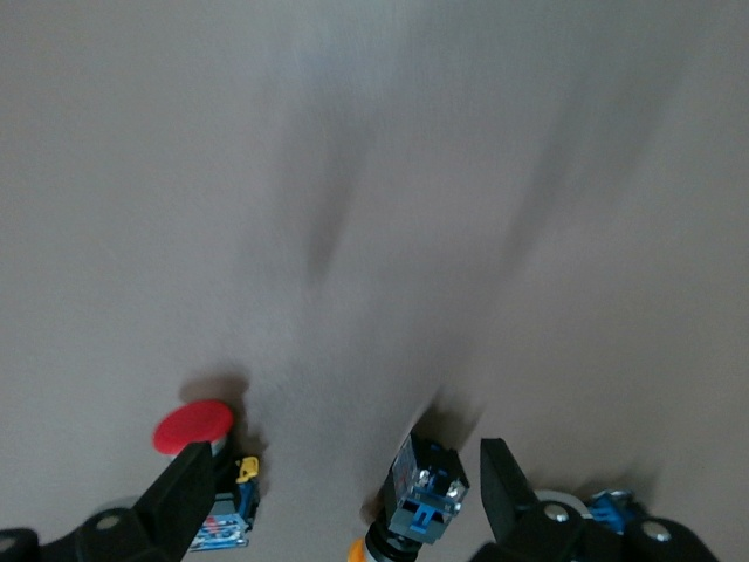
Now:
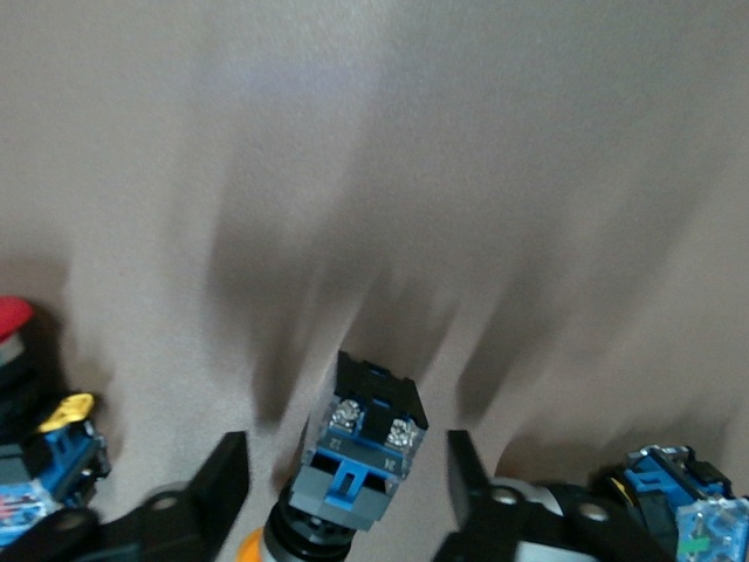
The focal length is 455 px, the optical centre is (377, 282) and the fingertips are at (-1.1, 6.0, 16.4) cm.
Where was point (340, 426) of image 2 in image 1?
[420, 486]
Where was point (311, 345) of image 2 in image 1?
[393, 431]
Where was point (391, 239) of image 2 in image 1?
[444, 368]
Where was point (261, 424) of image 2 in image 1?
[358, 476]
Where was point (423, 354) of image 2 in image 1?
[462, 433]
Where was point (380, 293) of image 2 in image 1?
[437, 402]
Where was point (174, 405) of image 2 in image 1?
[306, 463]
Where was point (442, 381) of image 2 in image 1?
[475, 448]
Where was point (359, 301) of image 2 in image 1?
[423, 406]
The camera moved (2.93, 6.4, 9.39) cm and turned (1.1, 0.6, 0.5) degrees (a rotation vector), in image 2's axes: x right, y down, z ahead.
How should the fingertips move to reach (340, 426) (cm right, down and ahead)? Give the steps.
Same point in image 1: (420, 486)
Lens distortion: small
Without the rotation = (420, 486) rotated by (-1.1, -0.6, -0.5) degrees = (417, 496)
Disparity in x = 417 - 340 = 77 px
Pixels from centre = 417 - 377 = 40 px
Depth = (focal length · move right - pixels from centre · move ahead) / disparity = (455 · 2.93 - 40 · 9.39) / 77 = (1333.15 - 375.6) / 77 = 957.55 / 77 = 12.4 cm
Right of the camera = (x - centre x) · depth / focal length = (340 - 377) · 12.4 / 455 = -1.0 cm
Down from the camera = (y - centre y) · depth / focal length = (426 - 282) · 12.4 / 455 = 3.9 cm
From the fingertips = (right, down, depth) - fingertips = (-1.0, 3.9, 12.4) - (-1.1, 6.0, 16.4) = (0.1, -2.1, -4.0) cm
Between the fingers? no
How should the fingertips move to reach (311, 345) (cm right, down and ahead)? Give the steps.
Same point in image 1: (393, 431)
Lens distortion: small
Without the rotation = (393, 431) rotated by (-1.1, -0.6, -0.5) degrees = (390, 441)
Disparity in y = 441 - 345 = 96 px
Pixels from centre = 441 - 282 = 159 px
Depth = (focal length · move down - pixels from centre · move ahead) / disparity = (455 · 6.4 - 159 · 9.39) / 96 = (2912 - 1493.01) / 96 = 1418.99 / 96 = 14.8 cm
Right of the camera = (x - centre x) · depth / focal length = (311 - 377) · 14.8 / 455 = -2.1 cm
Down from the camera = (y - centre y) · depth / focal length = (345 - 282) · 14.8 / 455 = 2.0 cm
From the fingertips = (right, down, depth) - fingertips = (-2.1, 2.0, 14.8) - (-1.1, 6.0, 16.4) = (-1.0, -4.0, -1.6) cm
Between the fingers? no
